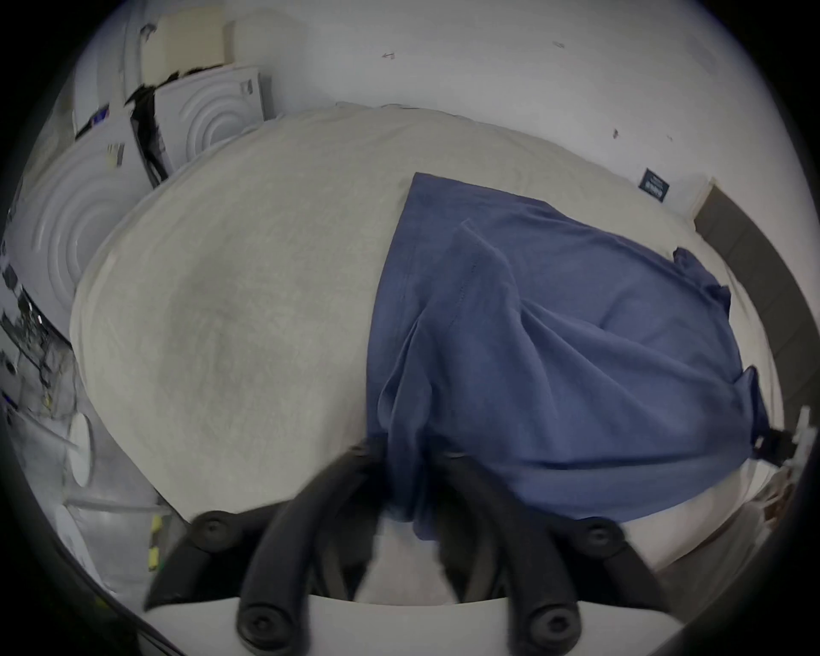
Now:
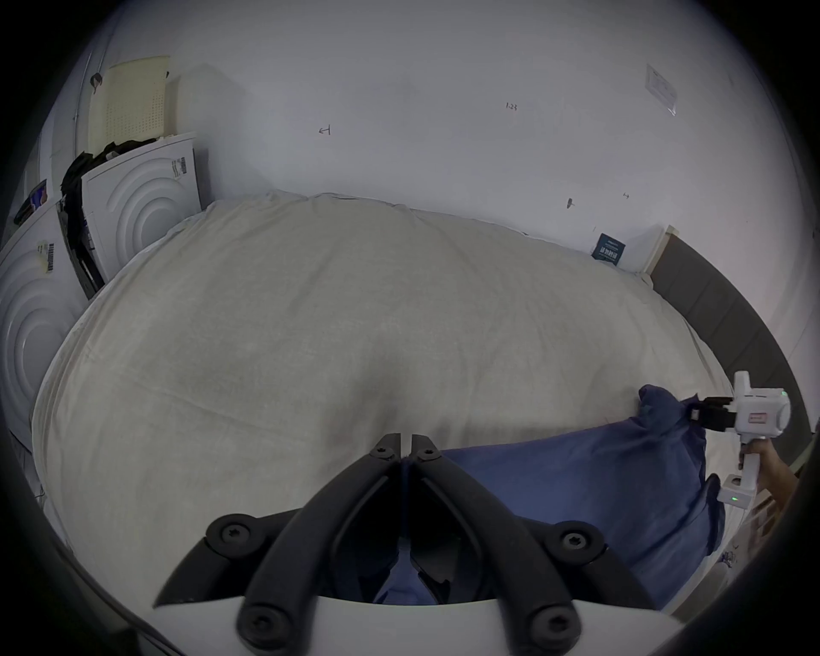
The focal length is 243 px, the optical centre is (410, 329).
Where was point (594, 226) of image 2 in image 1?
[640, 161]
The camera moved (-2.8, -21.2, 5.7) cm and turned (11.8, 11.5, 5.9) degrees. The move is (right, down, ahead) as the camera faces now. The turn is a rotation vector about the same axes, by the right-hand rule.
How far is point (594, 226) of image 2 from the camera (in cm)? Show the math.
Match in image 1: (640, 161)
Lens distortion: too large to triangulate
Depth ≈ 78.9 cm
